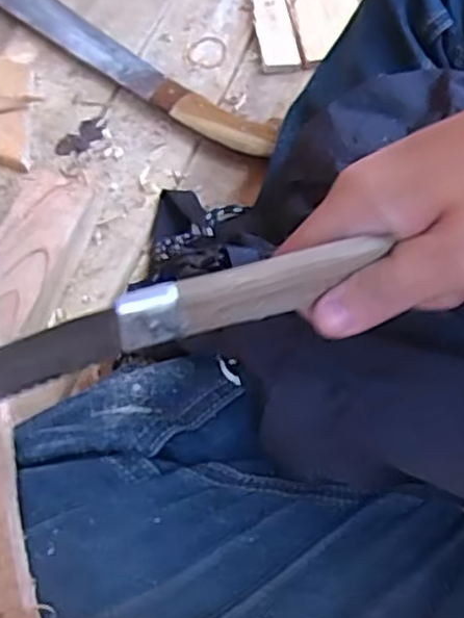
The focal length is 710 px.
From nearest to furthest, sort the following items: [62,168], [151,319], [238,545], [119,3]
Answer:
[151,319] < [238,545] < [62,168] < [119,3]

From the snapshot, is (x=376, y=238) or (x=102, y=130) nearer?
(x=376, y=238)

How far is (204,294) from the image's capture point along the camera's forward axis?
22.5 centimetres

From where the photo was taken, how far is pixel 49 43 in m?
0.65

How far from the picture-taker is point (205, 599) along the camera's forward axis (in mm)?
252

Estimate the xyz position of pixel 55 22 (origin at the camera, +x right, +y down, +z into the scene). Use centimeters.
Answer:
(-16.7, -27.1, 64.9)

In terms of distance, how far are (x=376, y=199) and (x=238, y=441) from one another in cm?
12.0

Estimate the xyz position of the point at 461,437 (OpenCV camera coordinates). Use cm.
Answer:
(8.4, 4.6, 26.4)

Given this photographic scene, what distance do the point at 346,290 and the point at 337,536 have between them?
95 mm

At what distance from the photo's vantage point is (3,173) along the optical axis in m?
0.59

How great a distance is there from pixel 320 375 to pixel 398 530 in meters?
0.07

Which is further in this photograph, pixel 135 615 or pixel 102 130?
pixel 102 130

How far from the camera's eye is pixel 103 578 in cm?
25.2

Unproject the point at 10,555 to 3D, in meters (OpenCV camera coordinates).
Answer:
(-0.072, 0.079, 0.249)

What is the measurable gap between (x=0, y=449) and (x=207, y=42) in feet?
1.60

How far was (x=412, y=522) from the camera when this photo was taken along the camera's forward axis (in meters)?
0.29

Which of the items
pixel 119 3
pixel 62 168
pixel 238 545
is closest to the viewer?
pixel 238 545

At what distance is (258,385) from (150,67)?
0.43 metres

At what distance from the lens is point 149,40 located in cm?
64.9

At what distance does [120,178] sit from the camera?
0.59 meters

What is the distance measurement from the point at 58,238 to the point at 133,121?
14.4cm

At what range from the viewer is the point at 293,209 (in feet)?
1.22

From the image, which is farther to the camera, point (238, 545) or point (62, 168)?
point (62, 168)
